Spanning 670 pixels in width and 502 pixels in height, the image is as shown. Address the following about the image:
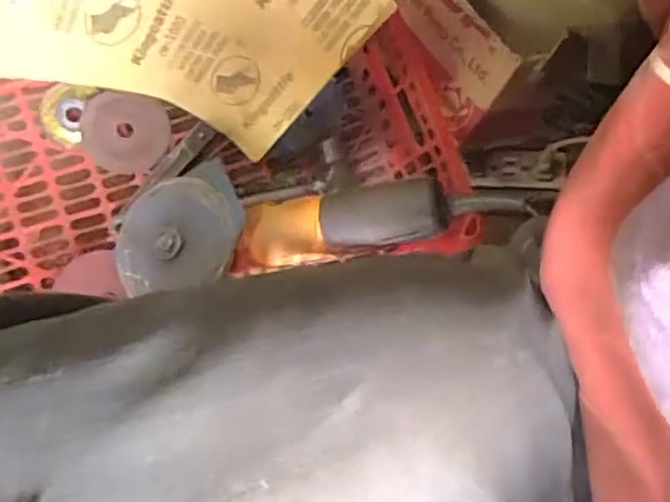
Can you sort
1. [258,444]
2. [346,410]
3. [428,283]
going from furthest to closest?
[428,283] → [346,410] → [258,444]

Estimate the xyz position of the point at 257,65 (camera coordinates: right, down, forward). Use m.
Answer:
(-0.069, -0.165, 0.557)

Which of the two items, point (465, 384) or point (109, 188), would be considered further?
point (109, 188)

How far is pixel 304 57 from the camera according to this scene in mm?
537

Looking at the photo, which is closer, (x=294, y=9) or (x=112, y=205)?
(x=294, y=9)

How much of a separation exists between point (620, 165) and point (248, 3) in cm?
37.5

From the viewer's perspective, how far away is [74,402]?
0.142m

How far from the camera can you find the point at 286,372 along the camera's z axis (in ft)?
0.583

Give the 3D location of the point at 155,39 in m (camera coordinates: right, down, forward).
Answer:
(-0.156, -0.184, 0.543)

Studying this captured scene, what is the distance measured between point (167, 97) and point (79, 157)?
10.7 centimetres

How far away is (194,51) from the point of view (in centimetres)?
55.6

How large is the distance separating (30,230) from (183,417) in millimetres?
514

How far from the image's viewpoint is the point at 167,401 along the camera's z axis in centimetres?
15.4

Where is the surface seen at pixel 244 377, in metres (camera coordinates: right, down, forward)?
(-0.024, 0.034, 0.169)

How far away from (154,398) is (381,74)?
0.487 metres

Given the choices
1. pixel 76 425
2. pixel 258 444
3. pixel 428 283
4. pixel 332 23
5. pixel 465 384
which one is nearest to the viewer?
pixel 76 425

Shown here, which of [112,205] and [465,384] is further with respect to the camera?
[112,205]

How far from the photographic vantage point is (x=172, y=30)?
21.20 inches

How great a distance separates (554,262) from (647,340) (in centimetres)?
6.2

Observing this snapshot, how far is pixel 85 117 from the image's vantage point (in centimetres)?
60.5

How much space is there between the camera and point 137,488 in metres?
0.139

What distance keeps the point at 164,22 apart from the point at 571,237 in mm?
410

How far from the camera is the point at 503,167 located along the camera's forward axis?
2.146ft
